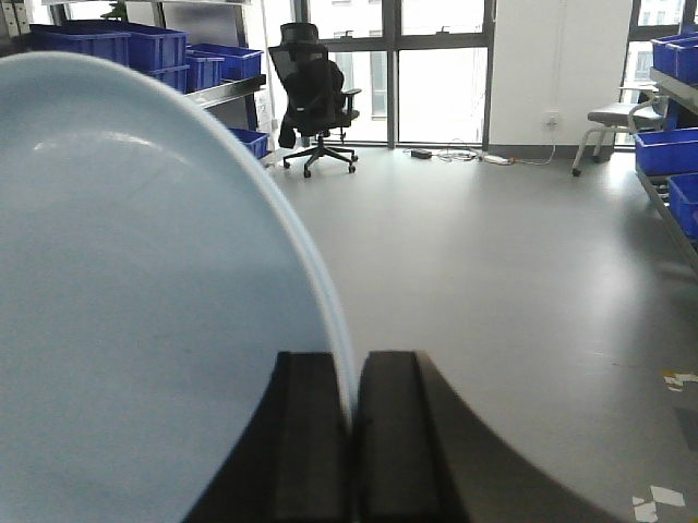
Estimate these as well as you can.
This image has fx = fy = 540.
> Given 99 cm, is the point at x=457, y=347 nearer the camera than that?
no
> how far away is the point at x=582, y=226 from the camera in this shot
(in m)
2.873
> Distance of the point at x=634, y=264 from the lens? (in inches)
95.5
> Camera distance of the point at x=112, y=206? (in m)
0.149
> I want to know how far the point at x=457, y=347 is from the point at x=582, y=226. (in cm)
137.8
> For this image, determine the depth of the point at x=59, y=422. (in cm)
15.6
